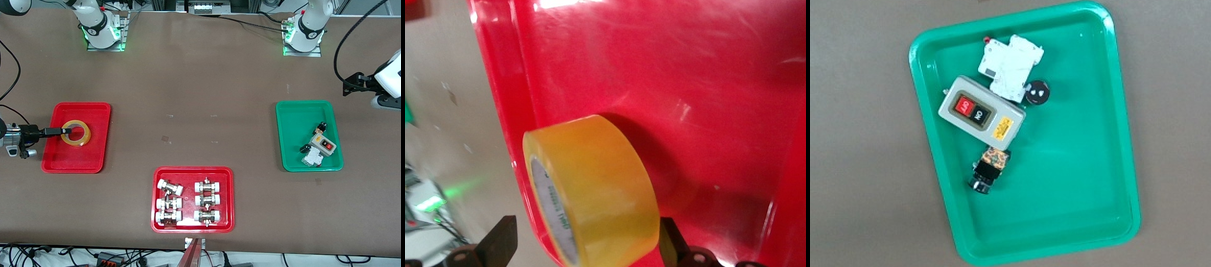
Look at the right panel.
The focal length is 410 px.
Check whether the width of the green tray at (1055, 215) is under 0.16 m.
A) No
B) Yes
A) No
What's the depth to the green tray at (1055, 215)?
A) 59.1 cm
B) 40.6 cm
A) 59.1 cm
